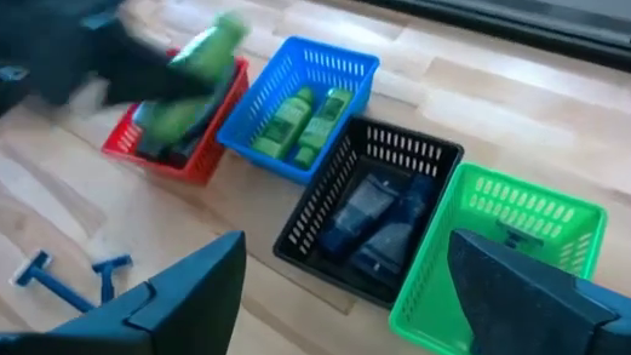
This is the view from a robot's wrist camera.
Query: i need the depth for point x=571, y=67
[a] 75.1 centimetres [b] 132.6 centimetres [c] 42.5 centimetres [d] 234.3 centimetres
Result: [c]
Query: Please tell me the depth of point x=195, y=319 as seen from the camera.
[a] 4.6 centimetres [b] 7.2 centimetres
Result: [b]
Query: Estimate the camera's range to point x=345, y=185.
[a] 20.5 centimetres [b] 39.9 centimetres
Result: [b]
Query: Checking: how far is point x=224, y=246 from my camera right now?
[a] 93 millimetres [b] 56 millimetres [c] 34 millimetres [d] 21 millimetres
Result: [a]
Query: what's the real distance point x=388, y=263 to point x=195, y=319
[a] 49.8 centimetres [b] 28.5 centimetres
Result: [b]
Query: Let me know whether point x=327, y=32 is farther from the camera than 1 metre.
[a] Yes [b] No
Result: [b]
